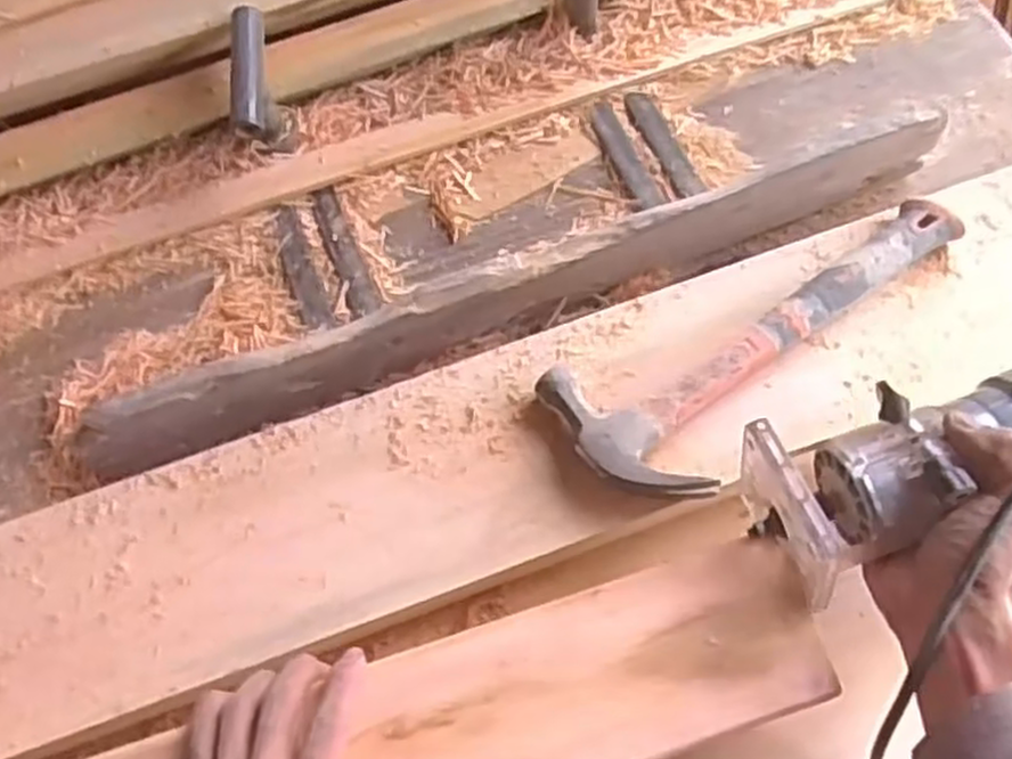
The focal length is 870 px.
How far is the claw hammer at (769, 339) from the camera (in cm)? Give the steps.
Edges: (561, 419), (965, 229)
Actual span across the view ≈ 30.8 cm
Span in pixels = √((965 - 561)² + (419 - 229)²) = 446 px
Distance from the camera = focal length · actual span / span in pixels = 870 · 30.8 / 446 = 60.1 cm
